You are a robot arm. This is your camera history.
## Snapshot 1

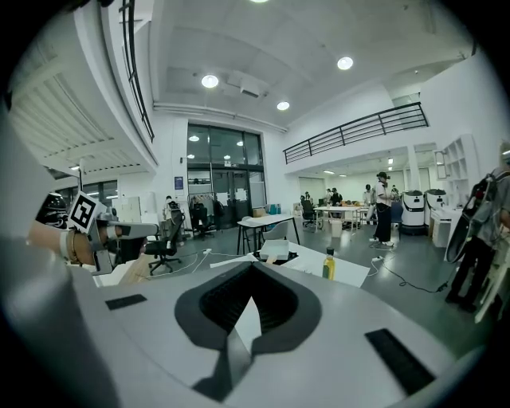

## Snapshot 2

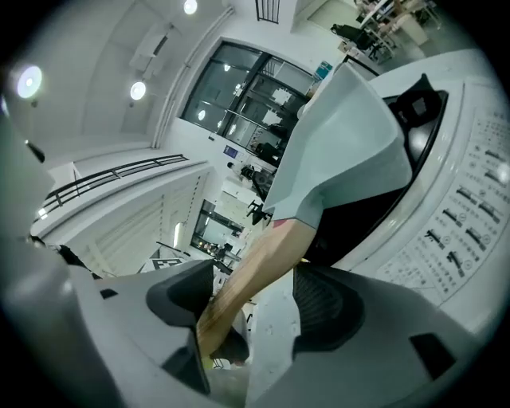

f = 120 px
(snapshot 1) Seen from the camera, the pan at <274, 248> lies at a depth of 0.75 m.
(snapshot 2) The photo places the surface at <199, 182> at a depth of 4.40 m.
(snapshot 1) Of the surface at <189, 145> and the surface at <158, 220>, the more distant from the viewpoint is the surface at <189, 145>.
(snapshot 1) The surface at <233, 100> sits 4.15 m from the camera.
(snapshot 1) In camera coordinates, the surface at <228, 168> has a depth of 5.04 m.
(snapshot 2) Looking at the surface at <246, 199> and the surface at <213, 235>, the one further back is the surface at <213, 235>.
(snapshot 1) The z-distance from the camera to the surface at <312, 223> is 4.20 m.
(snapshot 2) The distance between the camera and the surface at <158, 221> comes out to 2.87 m.
